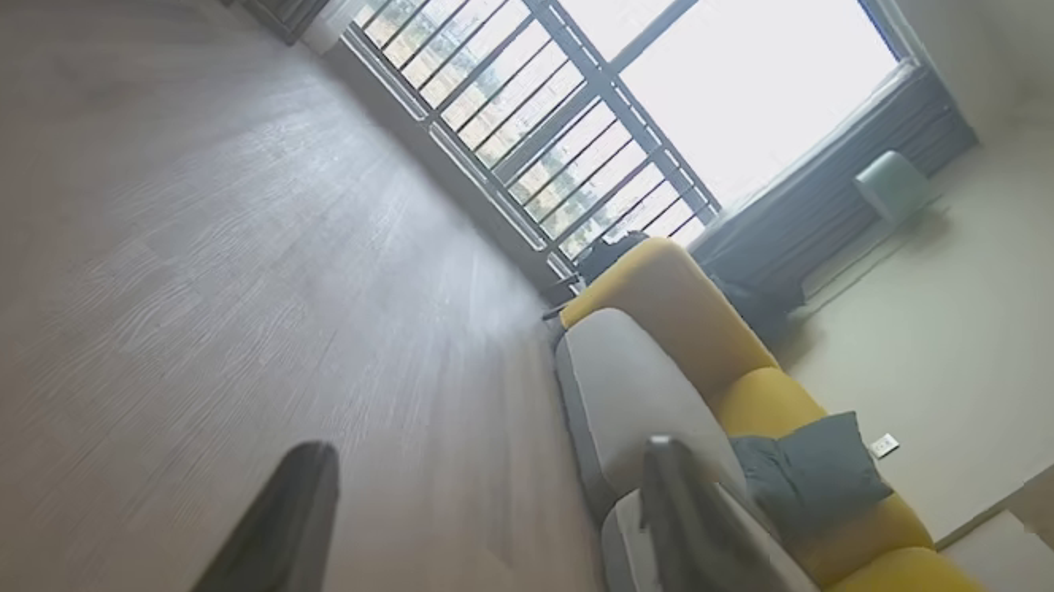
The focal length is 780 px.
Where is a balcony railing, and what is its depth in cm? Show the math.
Location: (476, 46)
Opposite edges: (462, 161), (594, 49)
Apparent size = √((594 - 462)² + (161 - 49)²) = 173 px
Physical size ≈ 78.0 cm
Distance from the camera = focal length × physical size / apparent size = 780 × 78.0 / 173 = 351.7 cm
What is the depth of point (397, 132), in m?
3.39
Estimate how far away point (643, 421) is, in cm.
200.3
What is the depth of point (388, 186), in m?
2.67
